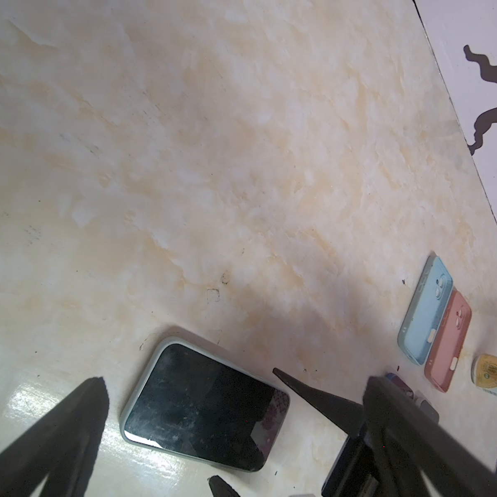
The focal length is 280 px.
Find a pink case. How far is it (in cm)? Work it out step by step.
Location: (449, 340)
Opposite edges: (434, 386), (464, 298)
Size in pixels = √((464 − 434)² + (386 − 298)²) = 93 px
True size ≈ 15.6 cm
Distance from the camera = focal length × true size ÷ size in pixels = 280 × 15.6 ÷ 93 = 47.0 cm
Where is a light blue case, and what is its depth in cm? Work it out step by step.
Location: (435, 283)
Opposite edges: (408, 358), (443, 264)
Size in pixels = √((443 − 408)² + (358 − 264)²) = 100 px
True size ≈ 15.8 cm
Distance from the camera = focal length × true size ÷ size in pixels = 280 × 15.8 ÷ 100 = 44.2 cm
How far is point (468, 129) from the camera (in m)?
0.513
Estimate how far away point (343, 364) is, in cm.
33.5
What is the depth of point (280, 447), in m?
0.290
